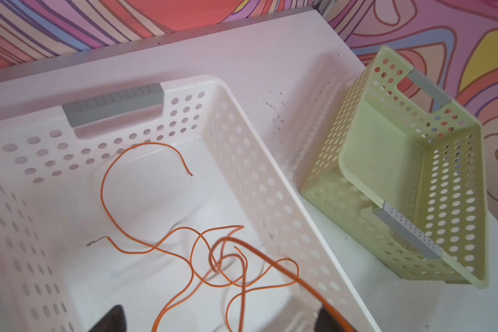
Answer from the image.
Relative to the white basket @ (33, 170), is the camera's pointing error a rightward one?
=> Yes
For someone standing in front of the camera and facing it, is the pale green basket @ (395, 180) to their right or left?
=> Left
